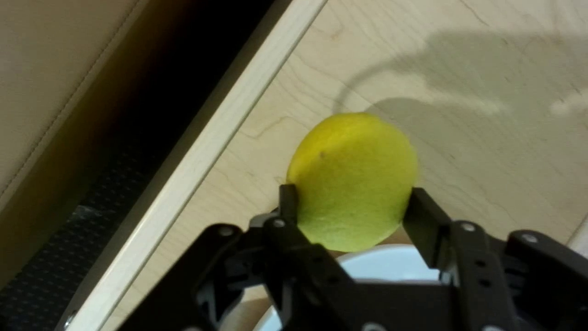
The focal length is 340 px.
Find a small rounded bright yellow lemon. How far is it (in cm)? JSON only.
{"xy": [352, 169], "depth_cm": 15.4}
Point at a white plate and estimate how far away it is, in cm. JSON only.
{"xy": [391, 263], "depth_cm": 28.3}
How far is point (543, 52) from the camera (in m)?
0.29
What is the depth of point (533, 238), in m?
0.12
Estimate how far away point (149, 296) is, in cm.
8.6
